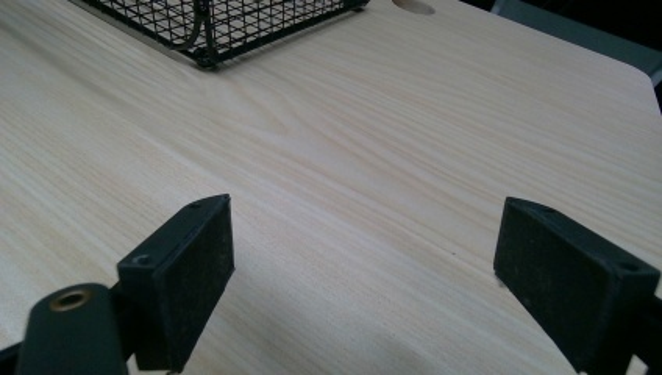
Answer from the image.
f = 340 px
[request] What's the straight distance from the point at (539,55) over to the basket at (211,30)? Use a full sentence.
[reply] The segment joining the point at (539,55) and the basket at (211,30) has a length of 31 centimeters.
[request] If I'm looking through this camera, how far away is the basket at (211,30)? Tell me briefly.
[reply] The basket at (211,30) sits 19 centimeters from the camera.
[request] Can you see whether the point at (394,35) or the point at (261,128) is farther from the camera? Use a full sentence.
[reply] Of the two, the point at (394,35) and the point at (261,128), the farther is the point at (394,35).
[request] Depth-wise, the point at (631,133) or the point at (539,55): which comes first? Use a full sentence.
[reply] Comparing the point at (631,133) and the point at (539,55), the smaller distance from the camera belongs to the point at (631,133).
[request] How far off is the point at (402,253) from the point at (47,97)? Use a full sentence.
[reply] The distance of the point at (47,97) from the point at (402,253) is about 19 centimeters.
